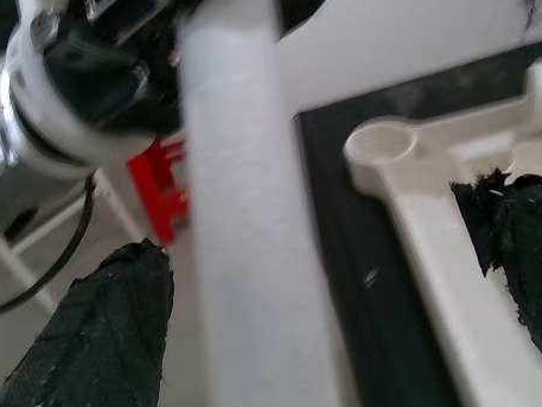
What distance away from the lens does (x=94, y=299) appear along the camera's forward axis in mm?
79

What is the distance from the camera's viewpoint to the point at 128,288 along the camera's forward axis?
0.087 m

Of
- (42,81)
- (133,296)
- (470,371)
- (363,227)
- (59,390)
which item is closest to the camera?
(59,390)

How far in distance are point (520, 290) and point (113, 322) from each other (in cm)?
7.2

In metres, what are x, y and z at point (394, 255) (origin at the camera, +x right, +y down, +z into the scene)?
(0.090, 0.038, 0.351)

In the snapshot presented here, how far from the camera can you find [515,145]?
418 millimetres

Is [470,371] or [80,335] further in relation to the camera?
[470,371]

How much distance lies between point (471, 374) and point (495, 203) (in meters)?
0.202

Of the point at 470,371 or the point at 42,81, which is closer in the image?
the point at 42,81

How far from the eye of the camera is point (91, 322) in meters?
0.075

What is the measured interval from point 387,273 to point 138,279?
271mm

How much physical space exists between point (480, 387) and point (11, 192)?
0.251 metres

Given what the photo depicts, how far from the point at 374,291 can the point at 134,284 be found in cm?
26.1

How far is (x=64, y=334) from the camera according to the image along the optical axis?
7.2 cm

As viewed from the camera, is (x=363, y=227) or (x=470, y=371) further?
(x=363, y=227)

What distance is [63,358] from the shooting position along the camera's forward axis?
0.222 ft

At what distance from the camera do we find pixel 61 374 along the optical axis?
0.216ft

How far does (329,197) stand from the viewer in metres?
0.420

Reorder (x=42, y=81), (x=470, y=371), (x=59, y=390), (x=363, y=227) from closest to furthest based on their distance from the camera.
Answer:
1. (x=59, y=390)
2. (x=42, y=81)
3. (x=470, y=371)
4. (x=363, y=227)

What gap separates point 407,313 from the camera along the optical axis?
31.0 centimetres

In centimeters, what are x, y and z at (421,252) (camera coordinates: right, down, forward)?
(10.7, 3.4, 34.1)

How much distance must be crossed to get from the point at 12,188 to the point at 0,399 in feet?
0.533

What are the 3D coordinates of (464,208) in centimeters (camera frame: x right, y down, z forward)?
(4.2, 0.1, 10.5)
